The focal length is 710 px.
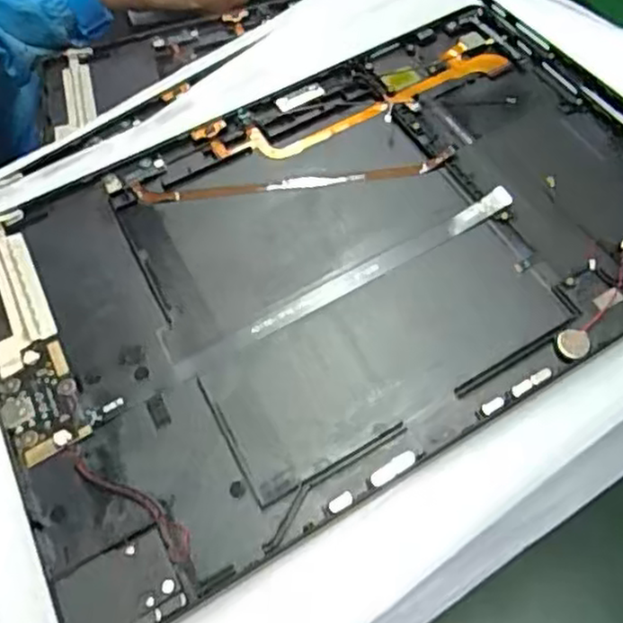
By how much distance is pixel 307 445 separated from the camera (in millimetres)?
217

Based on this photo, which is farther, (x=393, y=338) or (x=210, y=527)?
(x=393, y=338)

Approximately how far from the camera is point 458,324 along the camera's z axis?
22.9cm

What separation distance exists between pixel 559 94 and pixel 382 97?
7.0 centimetres

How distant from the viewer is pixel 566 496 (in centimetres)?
29.1

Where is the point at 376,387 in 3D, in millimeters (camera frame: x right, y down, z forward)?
(20, 22, 222)

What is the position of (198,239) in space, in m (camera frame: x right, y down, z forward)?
(-0.041, -0.027, 0.257)

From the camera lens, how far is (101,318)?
24.5 cm

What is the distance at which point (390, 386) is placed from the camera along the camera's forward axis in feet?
0.729

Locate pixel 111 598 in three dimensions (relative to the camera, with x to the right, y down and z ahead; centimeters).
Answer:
(-5.2, 7.4, 20.0)

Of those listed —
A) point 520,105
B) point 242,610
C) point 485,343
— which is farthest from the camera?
point 520,105

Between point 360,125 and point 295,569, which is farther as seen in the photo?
point 360,125

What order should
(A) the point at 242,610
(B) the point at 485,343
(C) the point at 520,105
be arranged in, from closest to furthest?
(A) the point at 242,610 < (B) the point at 485,343 < (C) the point at 520,105

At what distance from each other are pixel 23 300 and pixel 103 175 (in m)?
0.056

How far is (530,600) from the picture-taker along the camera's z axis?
0.286m

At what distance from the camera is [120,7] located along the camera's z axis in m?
0.470

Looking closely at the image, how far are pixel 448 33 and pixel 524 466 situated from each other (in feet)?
0.599

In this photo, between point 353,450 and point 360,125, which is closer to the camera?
point 353,450

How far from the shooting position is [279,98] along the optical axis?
0.281m

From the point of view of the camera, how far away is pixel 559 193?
0.247 m

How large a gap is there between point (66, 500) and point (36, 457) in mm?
17

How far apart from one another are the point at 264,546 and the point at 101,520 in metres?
0.048

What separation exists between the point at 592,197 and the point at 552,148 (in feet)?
0.085
